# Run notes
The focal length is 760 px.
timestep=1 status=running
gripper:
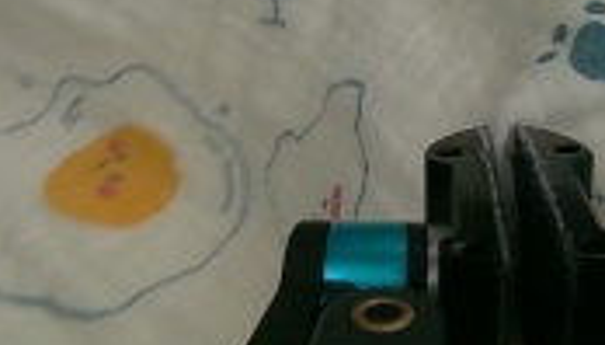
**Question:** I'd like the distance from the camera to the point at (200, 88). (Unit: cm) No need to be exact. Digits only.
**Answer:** 21

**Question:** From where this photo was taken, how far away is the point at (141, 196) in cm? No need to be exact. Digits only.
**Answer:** 21

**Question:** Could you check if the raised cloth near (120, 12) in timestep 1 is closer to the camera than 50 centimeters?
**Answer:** yes

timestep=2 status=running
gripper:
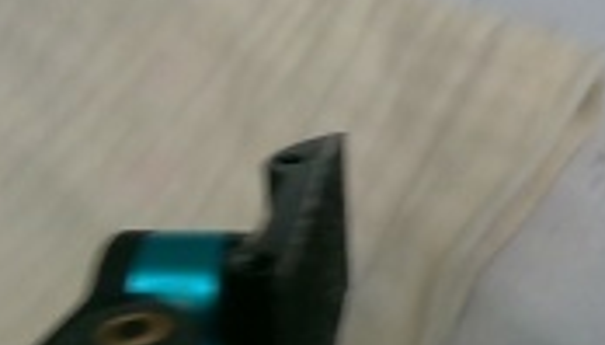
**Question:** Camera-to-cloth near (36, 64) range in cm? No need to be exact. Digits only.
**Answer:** 19

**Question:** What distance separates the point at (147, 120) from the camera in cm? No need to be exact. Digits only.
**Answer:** 17

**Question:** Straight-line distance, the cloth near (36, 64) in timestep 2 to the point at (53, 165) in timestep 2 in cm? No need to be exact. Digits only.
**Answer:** 3

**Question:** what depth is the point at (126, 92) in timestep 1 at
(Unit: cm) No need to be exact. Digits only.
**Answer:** 22

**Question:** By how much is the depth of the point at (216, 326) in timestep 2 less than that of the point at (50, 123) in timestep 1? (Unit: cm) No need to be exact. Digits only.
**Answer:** 15

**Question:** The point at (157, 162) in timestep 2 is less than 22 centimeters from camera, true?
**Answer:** yes

